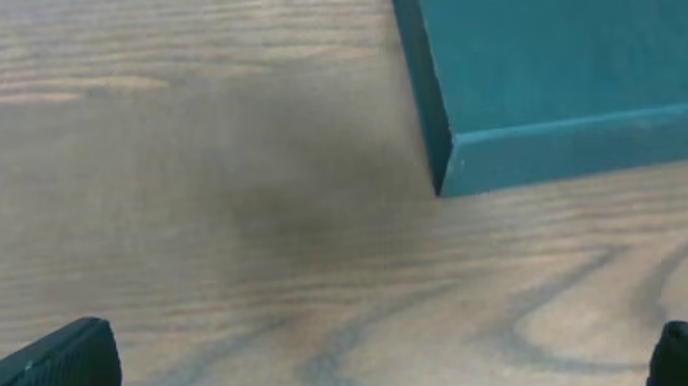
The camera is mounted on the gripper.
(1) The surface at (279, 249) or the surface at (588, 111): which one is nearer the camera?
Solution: surface at (588, 111)
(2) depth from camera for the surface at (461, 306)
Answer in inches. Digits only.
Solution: 14.1
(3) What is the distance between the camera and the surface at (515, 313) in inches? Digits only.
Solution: 14.0
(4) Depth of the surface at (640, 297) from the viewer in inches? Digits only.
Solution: 14.1
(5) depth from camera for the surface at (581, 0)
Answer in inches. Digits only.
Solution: 13.6
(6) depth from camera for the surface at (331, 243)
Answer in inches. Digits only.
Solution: 14.8
